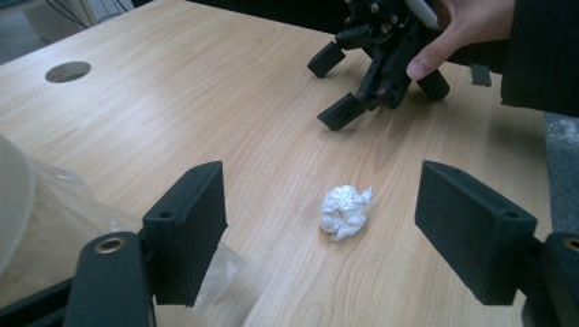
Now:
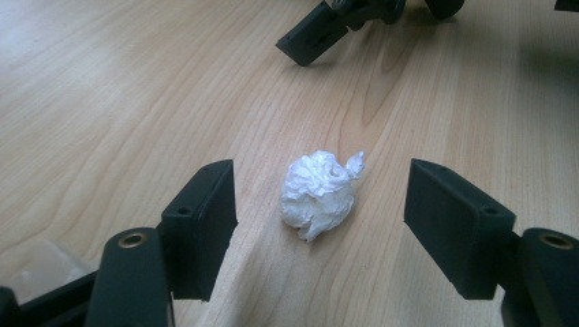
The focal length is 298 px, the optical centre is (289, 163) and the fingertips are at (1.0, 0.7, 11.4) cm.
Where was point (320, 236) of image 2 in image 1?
[344, 238]
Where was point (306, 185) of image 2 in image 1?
[337, 204]
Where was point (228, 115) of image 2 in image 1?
[284, 161]
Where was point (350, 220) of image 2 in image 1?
[363, 231]
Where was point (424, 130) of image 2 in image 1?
[416, 177]
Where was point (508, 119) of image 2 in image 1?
[477, 173]
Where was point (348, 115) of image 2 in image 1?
[365, 165]
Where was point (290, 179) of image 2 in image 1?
[327, 200]
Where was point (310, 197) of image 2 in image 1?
[339, 211]
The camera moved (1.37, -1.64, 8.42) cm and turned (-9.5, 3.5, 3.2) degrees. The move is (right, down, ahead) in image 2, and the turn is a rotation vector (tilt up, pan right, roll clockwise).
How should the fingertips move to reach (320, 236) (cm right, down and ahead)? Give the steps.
In image 1: (344, 238)
Lens distortion: small
With the camera's turn undone = (344, 238) rotated by (9.5, -3.5, -3.2) degrees = (327, 184)
Disparity in y = 184 - 236 = -52 px
Pixels from centre = 184 - 163 = 21 px
Depth = (focal length * move down - pixels from centre * move ahead) / disparity = (298 * (-1.64) - 21 * 8.42) / (-52) = (-488.72 - 176.82) / (-52) = -665.54 / (-52) = 12.8 cm
Right of the camera = (x - centre x) * depth / focal length = (320 - 289) * 12.8 / 298 = 1.3 cm
Down from the camera = (y - centre y) * depth / focal length = (236 - 163) * 12.8 / 298 = 3.1 cm
From the fingertips = (right, down, depth) - fingertips = (1.3, 3.1, 12.8) - (1.0, 0.7, 11.4) = (0.3, 2.4, 1.4) cm
Between the fingers? no
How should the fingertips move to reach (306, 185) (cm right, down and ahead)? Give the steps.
In image 1: (337, 204)
Lens distortion: small
With the camera's turn undone = (337, 204) rotated by (9.5, -3.5, -3.2) degrees = (319, 152)
Disparity in y = 152 - 185 = -33 px
Pixels from centre = 152 - 163 = -11 px
Depth = (focal length * move down - pixels from centre * move ahead) / disparity = (298 * (-1.64) - (-11) * 8.42) / (-33) = (-488.72 - (-92.62)) / (-33) = -396.1 / (-33) = 12.0 cm
Right of the camera = (x - centre x) * depth / focal length = (306 - 289) * 12.0 / 298 = 0.7 cm
Down from the camera = (y - centre y) * depth / focal length = (185 - 163) * 12.0 / 298 = 0.9 cm
From the fingertips = (right, down, depth) - fingertips = (0.7, 0.9, 12.0) - (1.0, 0.7, 11.4) = (-0.3, 0.2, 0.6) cm
Between the fingers? maybe
